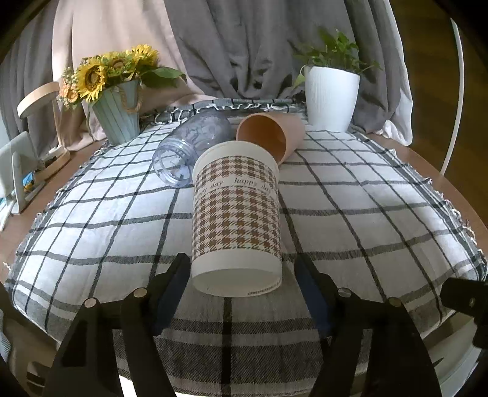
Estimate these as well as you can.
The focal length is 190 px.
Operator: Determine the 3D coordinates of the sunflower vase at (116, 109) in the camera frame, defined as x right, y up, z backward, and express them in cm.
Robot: (-30.8, 24.0, -33.7)
